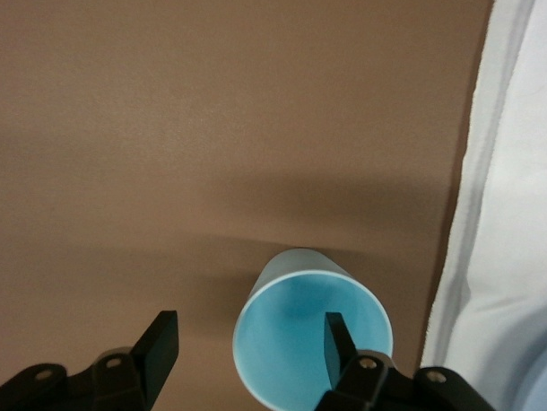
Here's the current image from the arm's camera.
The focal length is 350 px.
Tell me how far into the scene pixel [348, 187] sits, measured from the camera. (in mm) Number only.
234

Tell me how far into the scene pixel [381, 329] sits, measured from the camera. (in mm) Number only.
172

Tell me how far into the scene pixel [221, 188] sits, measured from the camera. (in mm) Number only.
233

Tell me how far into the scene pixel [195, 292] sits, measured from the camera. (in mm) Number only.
240

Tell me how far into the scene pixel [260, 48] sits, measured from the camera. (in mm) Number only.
223

